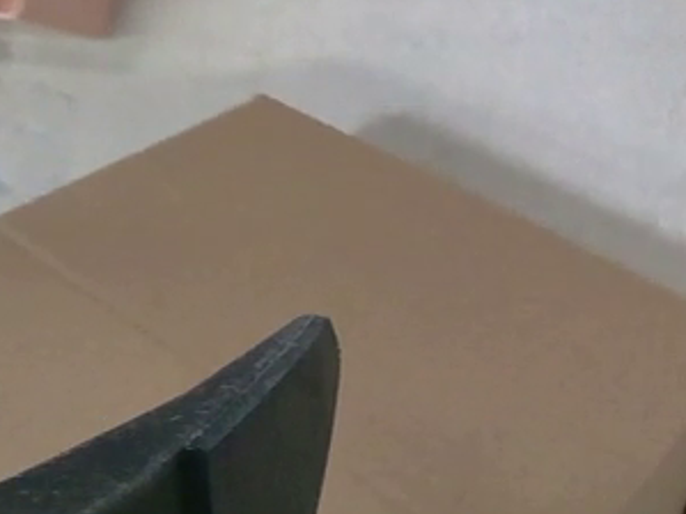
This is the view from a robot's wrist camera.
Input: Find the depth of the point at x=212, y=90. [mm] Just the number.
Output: 396
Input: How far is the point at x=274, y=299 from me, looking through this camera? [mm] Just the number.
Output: 245
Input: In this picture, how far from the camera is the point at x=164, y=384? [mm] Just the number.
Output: 228
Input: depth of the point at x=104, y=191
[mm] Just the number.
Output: 286
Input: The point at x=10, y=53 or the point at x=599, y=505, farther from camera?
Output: point at x=10, y=53
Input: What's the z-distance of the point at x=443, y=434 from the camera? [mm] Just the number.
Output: 207
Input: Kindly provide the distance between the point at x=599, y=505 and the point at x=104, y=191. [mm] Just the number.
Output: 163
